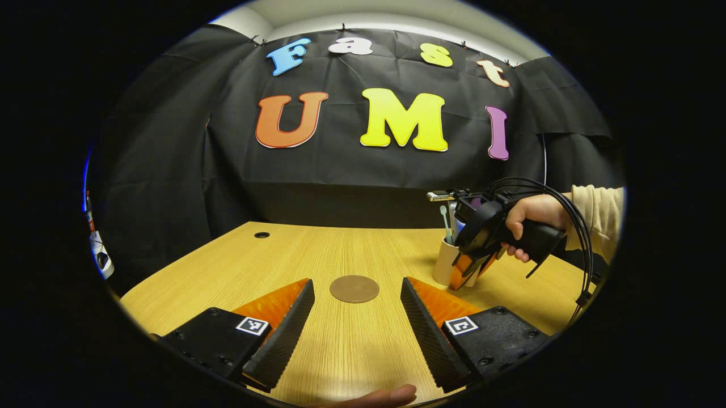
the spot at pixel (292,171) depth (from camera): 61 cm.
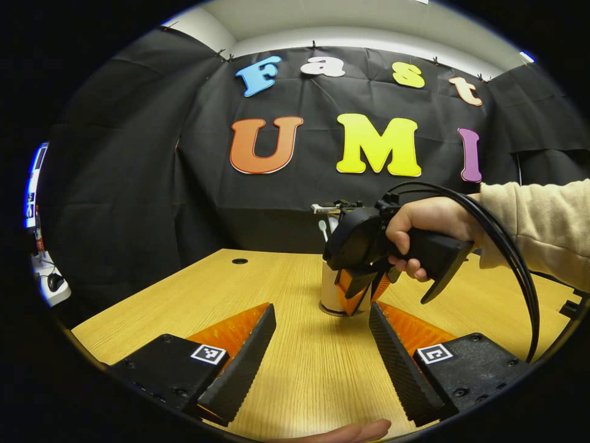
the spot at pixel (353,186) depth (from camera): 69 cm.
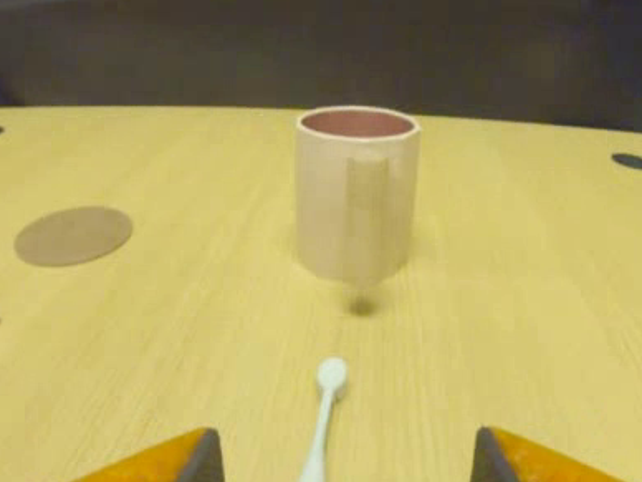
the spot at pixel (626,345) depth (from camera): 27 cm.
